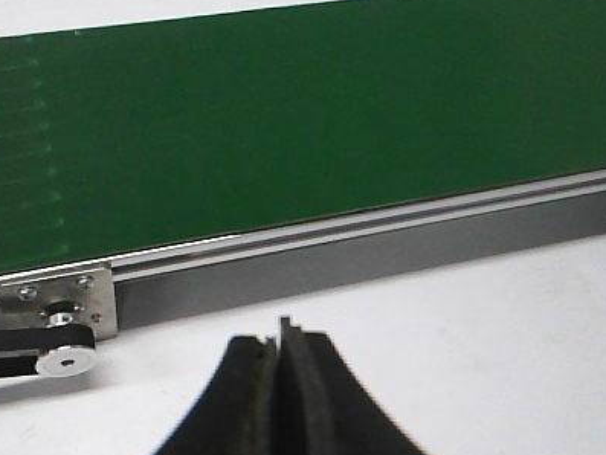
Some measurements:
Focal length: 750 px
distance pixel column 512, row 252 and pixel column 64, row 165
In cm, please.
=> It's about 25.7 centimetres.
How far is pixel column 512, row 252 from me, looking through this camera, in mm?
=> Maybe 446 millimetres.
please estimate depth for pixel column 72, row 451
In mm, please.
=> Approximately 350 millimetres.
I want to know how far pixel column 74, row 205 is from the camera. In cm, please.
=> 34.5 centimetres, roughly.
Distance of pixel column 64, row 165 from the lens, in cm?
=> Approximately 35.7 centimetres.
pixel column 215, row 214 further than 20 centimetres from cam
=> Yes
